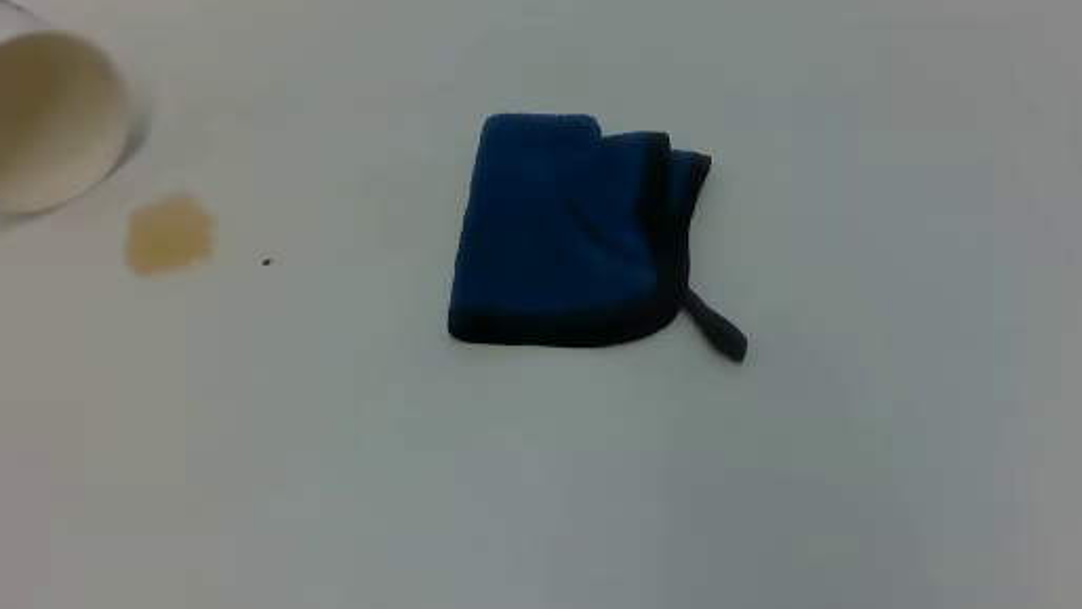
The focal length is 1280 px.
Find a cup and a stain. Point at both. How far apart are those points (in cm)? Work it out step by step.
Cup: pixel (32, 116), depth ≈ 60.7 cm
Stain: pixel (169, 234), depth ≈ 60.0 cm
Offset across the image ≈ 8.6 cm
Depth offset = 60.7 - 60.0 = 0.7 cm
Distance = √(offset across the image² + depth offset²) = √(8.6² + 0.7²) = 8.6 cm
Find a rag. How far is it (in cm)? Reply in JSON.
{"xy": [567, 234], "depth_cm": 57.7}
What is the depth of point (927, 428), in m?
0.53
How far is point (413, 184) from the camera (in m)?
0.61
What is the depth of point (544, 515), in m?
0.51
